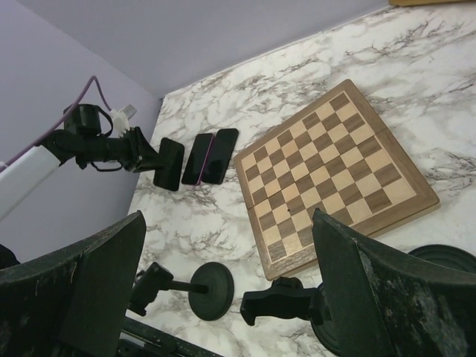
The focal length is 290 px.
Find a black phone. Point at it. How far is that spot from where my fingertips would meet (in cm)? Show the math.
Where the fingertips would meet: at (228, 218), depth ≈ 14.9 cm
Black phone: at (171, 150), depth ≈ 80.1 cm
Ahead = object depth − fingertip depth = 80.1 − 14.9 = 65.2 cm
Right of the fingertips ≈ -18.2 cm
Down from the fingertips ≈ -10.1 cm
Straight-line distance = √(ahead² + right² + down²) = √(65.2² + (-18.2)² + (-10.1)²) = 68.4 cm
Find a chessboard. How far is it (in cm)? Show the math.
Location: (335, 160)
Edges: (247, 210), (396, 142)
Apparent span = √((396 − 247)² + (210 − 142)²) = 164 px
True span ≈ 28.6 cm
Depth = focal length × true span / apparent span = 290 × 28.6 / 164 = 50.6 cm
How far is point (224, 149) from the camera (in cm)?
71.7
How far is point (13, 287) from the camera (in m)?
0.07
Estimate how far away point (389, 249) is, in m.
0.09
